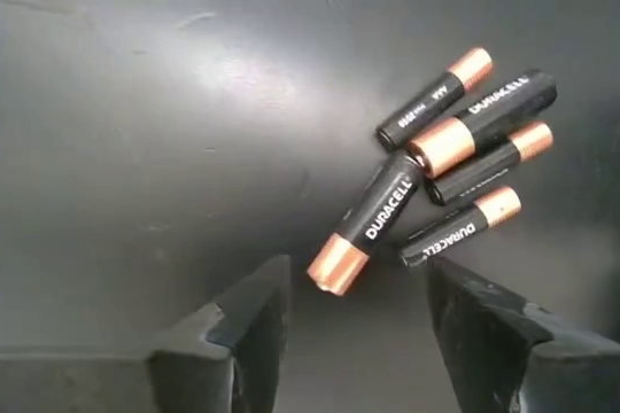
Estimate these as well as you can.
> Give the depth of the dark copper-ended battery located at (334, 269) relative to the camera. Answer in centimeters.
12.5
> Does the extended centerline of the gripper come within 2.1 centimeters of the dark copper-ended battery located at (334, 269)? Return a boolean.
True
